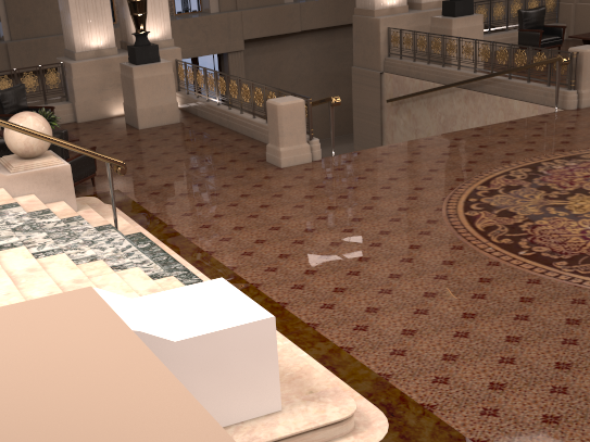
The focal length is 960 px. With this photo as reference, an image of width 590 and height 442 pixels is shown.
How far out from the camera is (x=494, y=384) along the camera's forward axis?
21.6 ft

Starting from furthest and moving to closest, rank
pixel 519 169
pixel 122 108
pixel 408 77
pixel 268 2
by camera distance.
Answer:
1. pixel 268 2
2. pixel 408 77
3. pixel 122 108
4. pixel 519 169

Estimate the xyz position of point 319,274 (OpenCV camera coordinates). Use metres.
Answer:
(0.23, 0.49, 8.81)

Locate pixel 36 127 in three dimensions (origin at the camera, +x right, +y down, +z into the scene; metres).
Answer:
(-2.68, -0.96, 9.97)

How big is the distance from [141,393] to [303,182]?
729 cm

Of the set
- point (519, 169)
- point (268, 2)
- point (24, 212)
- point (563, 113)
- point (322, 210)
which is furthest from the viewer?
point (268, 2)

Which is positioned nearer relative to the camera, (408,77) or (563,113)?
(563,113)

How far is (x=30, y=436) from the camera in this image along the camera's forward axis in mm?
4313

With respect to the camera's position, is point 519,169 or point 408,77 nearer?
point 519,169

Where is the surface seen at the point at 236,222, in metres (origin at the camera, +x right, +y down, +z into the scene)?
(-0.64, 0.02, 10.47)

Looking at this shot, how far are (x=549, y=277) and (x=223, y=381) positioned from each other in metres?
3.72

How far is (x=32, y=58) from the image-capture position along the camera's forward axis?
72.8 feet

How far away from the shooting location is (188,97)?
16.4 m

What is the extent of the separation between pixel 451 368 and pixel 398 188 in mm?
4656

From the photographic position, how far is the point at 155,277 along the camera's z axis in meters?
8.13

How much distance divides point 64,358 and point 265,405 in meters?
1.48

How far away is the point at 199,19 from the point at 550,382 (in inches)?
737

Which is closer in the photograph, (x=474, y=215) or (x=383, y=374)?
(x=383, y=374)

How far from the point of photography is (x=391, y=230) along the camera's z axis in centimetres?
986

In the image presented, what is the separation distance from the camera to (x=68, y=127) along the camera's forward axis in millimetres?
15949

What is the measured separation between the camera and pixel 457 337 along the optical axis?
7.36 meters

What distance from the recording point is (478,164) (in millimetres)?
12045

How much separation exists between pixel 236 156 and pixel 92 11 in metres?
4.70
